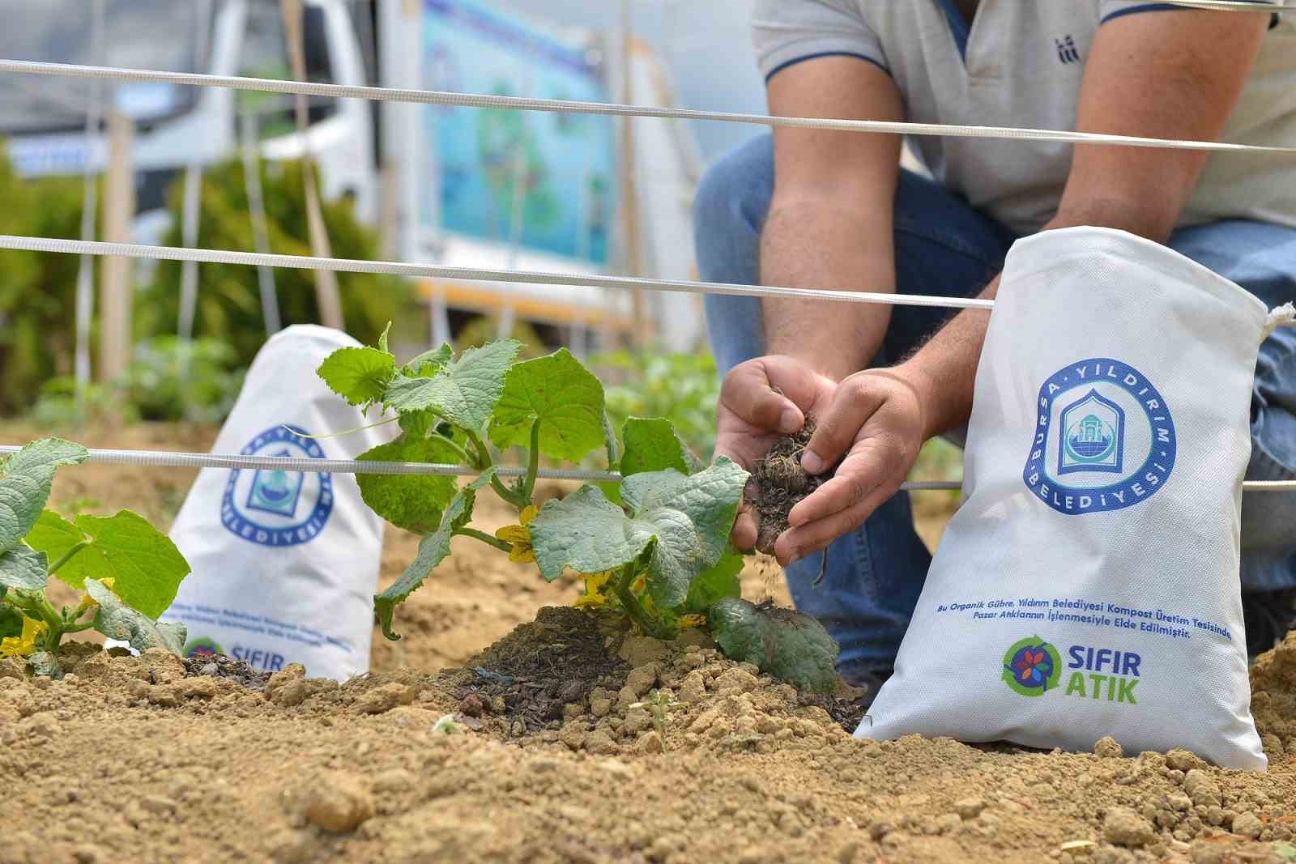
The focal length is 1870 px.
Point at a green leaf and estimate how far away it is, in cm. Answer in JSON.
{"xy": [647, 527], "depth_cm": 121.3}
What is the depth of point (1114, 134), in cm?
144.2
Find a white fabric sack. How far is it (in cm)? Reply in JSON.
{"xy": [1097, 516], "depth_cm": 122.0}
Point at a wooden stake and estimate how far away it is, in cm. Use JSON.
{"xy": [114, 265], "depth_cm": 309.3}
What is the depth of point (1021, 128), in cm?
164.2
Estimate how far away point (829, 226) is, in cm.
159.0
